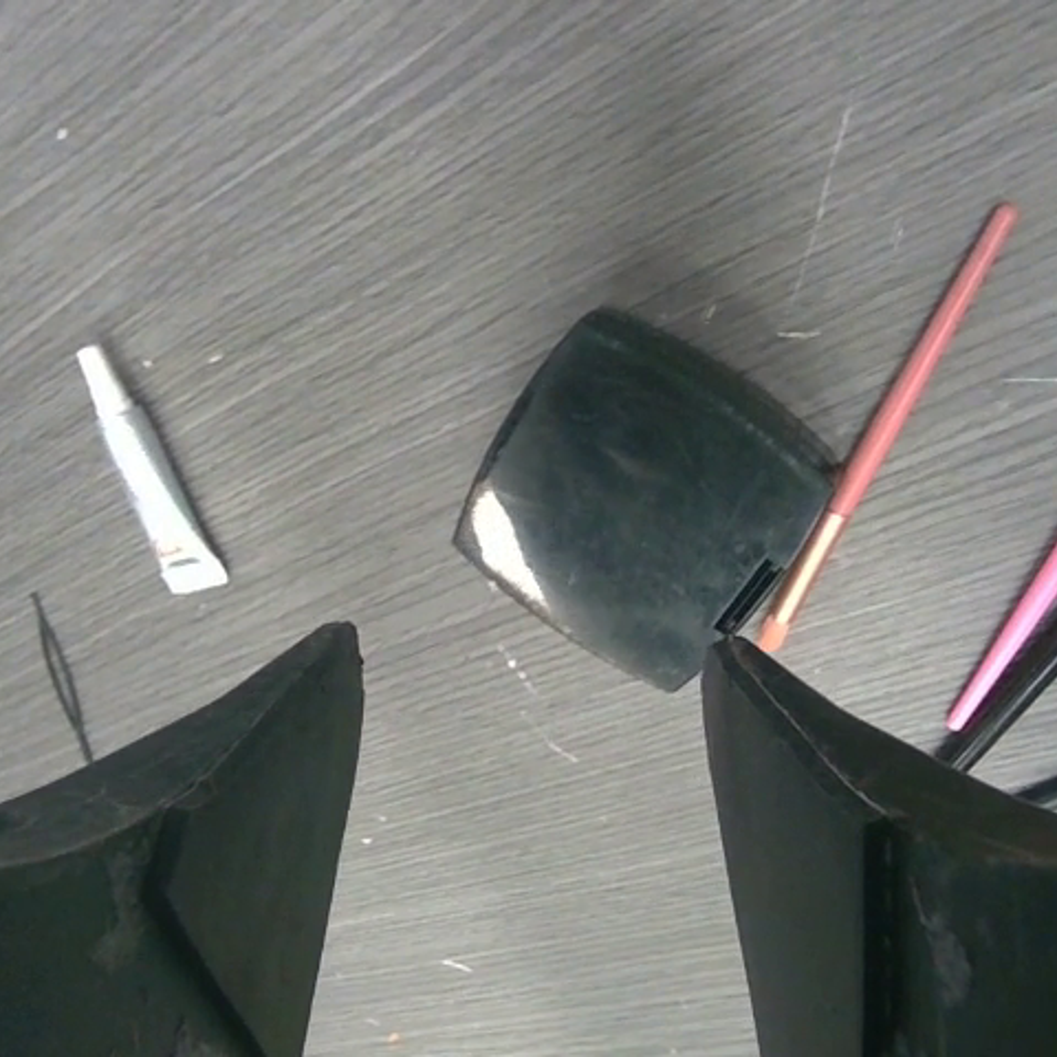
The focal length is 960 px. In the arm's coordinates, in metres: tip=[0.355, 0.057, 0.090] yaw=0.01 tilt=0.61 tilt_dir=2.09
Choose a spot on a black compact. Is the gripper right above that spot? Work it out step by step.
Black compact: at (652, 483)
Going straight down, the gripper lands at: (624, 533)
Offset right in the image ~ 0.006 m
Offset up in the image ~ 0.012 m
Image right, in the arm's axes = (cos(yaw), sin(yaw)) = (cos(0.01), sin(0.01)) = (1.000, 0.010)
Image up, in the arm's axes = (-sin(yaw), cos(yaw)) = (-0.010, 1.000)
Move = offset right * image right + offset up * image up = 0.006 * (1.000, 0.010) + 0.012 * (-0.010, 1.000) = (0.006, 0.012) m
Goal = tip + move = (0.355, 0.057) + (0.006, 0.012) = (0.361, 0.069) m
Length of the move = sqrt(0.006**2 + 0.012**2) = 0.013 m
Lined up (within 0.02 m)? 0.013 < 0.02, so yes
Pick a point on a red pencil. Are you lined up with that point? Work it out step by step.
Red pencil: at (892, 412)
Going straight down, the gripper lands at: (624, 533)
Offset right in the image ~ 0.051 m
Offset up in the image ~ 0.026 m
Image right, in the arm's axes = (cos(yaw), sin(yaw)) = (cos(0.01), sin(0.01)) = (1.000, 0.010)
Image up, in the arm's axes = (-sin(yaw), cos(yaw)) = (-0.010, 1.000)
Move = offset right * image right + offset up * image up = 0.051 * (1.000, 0.010) + 0.026 * (-0.010, 1.000) = (0.051, 0.027) m
Goal = tip + move = (0.355, 0.057) + (0.051, 0.027) = (0.406, 0.084) m
Length of the move = sqrt(0.051**2 + 0.027**2) = 0.058 m
Lined up (within 0.02 m)? 0.058 >= 0.02, so no
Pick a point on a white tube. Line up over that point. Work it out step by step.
White tube: at (192, 571)
Going straight down, the gripper lands at: (624, 533)
Offset right in the image ~ -0.127 m
Offset up in the image ~ -0.032 m
Image right, in the arm's axes = (cos(yaw), sin(yaw)) = (cos(0.01), sin(0.01)) = (1.000, 0.010)
Image up, in the arm's axes = (-sin(yaw), cos(yaw)) = (-0.010, 1.000)
Move = offset right * image right + offset up * image up = -0.127 * (1.000, 0.010) + (-0.032) * (-0.010, 1.000) = (-0.127, -0.033) m
Goal = tip + move = (0.355, 0.057) + (-0.127, -0.033) = (0.228, 0.024) m
Length of the move = sqrt((-0.127)**2 + (-0.033)**2) = 0.131 m
Lined up to begin with (within 0.02 m)? 0.131 >= 0.02, so no
